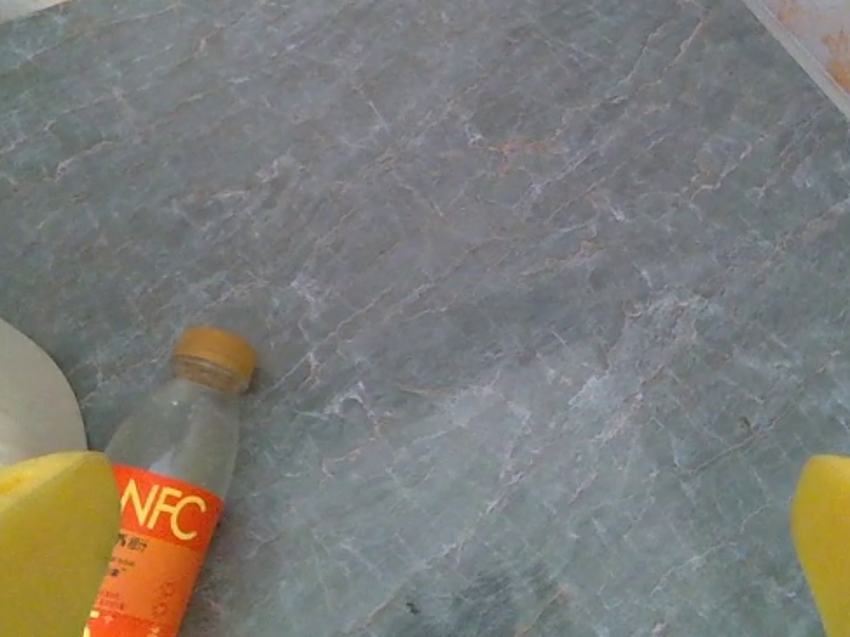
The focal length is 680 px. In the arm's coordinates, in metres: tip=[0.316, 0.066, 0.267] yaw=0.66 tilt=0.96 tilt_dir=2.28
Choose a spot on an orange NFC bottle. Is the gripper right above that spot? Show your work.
Orange NFC bottle: at (173, 452)
Spot straight below the gripper: (497, 570)
Offset right in the picture ≈ -0.140 m
Offset up in the picture ≈ 0.044 m
Picture right, in the arm's axes = (cos(yaw), sin(yaw)) = (cos(0.66), sin(0.66)) = (0.790, 0.613)
Picture up, in the arm's axes = (-sin(yaw), cos(yaw)) = (-0.613, 0.790)
Move = offset right × picture right + offset up × picture up = -0.140 × (0.790, 0.613) + 0.044 × (-0.613, 0.790) = (-0.138, -0.051) m
Target = tip + move = (0.316, 0.066) + (-0.138, -0.051) = (0.178, 0.015) m
Length of the move = √((-0.138)² + (-0.051)²) = 0.147 m
Lined up (within 0.02 m)? 0.147 ≥ 0.02, so no
